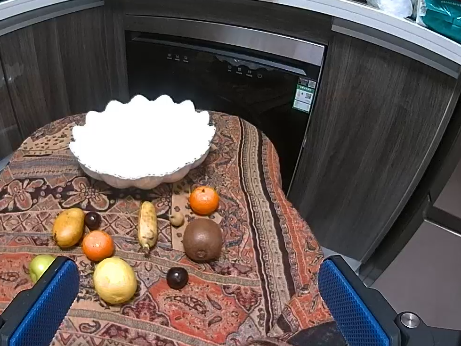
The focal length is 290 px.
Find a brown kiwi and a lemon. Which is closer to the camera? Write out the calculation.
Brown kiwi: at (203, 236), depth ≈ 38.5 cm
Lemon: at (114, 279), depth ≈ 32.3 cm
Depths: 32.3 < 38.5
Answer: lemon
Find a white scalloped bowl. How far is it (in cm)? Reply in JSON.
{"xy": [142, 143], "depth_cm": 61.7}
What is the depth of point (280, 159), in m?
0.80
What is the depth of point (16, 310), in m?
0.07
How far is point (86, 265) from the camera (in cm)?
38.6
